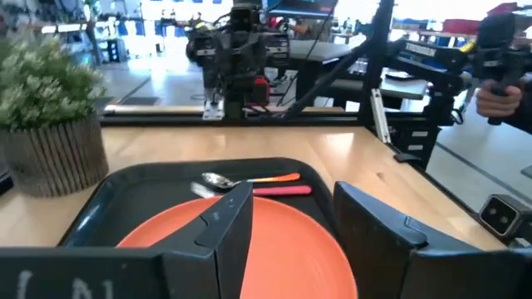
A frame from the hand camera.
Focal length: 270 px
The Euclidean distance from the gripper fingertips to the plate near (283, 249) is 9 inches.
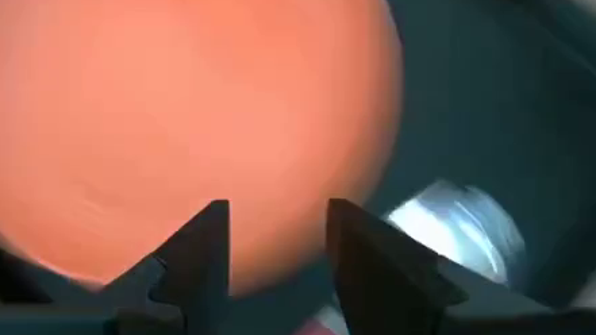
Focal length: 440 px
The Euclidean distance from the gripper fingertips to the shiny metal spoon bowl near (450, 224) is 7 inches.
